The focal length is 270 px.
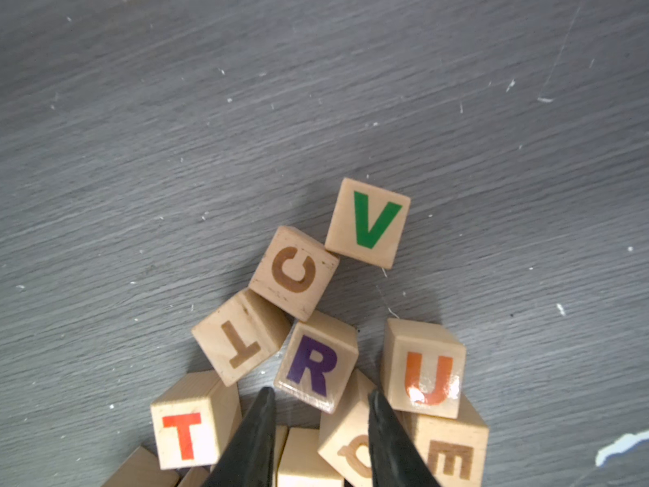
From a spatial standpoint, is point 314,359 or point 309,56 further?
point 309,56

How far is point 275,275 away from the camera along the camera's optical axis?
0.378 ft

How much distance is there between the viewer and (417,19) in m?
0.133

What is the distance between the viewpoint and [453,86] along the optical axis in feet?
0.433

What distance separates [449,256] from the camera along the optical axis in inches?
5.30

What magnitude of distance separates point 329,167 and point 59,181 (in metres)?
0.152

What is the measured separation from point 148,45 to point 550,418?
0.275 meters

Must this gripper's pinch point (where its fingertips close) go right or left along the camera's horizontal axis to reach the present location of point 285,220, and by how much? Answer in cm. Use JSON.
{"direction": "left", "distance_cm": 2.4}

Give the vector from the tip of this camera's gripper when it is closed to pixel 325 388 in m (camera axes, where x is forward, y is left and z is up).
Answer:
(0.017, 0.004, -0.004)

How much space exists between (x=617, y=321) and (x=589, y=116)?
93mm

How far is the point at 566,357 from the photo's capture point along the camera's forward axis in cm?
13.0

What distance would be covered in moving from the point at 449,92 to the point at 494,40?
3.1 cm

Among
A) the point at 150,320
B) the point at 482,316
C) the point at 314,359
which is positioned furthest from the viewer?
the point at 150,320

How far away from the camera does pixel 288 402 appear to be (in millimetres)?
147

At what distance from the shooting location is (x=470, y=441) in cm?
10.8

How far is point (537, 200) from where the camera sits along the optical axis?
0.424 ft

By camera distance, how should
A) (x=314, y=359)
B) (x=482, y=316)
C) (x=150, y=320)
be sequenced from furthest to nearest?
(x=150, y=320) → (x=482, y=316) → (x=314, y=359)

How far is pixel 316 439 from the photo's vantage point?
0.453 feet

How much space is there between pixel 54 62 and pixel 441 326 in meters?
0.246

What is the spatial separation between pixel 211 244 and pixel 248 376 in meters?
0.069

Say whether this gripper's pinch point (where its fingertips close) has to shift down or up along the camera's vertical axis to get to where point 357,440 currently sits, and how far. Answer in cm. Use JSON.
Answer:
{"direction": "down", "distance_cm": 2.6}

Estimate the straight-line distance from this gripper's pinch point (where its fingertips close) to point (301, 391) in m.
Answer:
0.024

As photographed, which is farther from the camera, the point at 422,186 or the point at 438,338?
the point at 422,186

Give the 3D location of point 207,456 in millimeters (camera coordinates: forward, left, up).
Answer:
(123, 52, -89)

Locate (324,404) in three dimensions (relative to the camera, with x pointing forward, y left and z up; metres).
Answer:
(0.112, 0.000, -0.062)

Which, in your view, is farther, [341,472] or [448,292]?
[448,292]

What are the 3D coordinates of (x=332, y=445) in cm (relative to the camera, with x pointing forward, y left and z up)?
(11.5, -0.4, -8.0)
